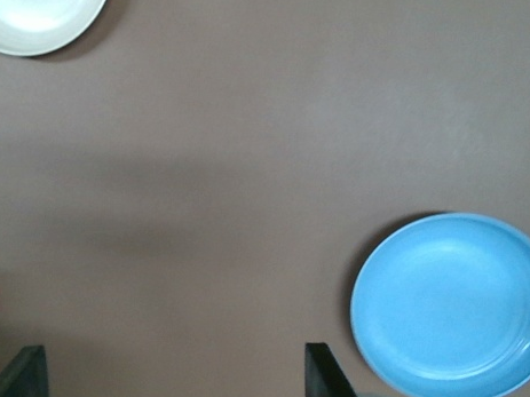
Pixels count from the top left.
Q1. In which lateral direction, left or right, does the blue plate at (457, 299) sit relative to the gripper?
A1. right

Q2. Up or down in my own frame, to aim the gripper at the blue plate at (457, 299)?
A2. down

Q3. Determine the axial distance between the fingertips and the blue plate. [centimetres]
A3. 27.8

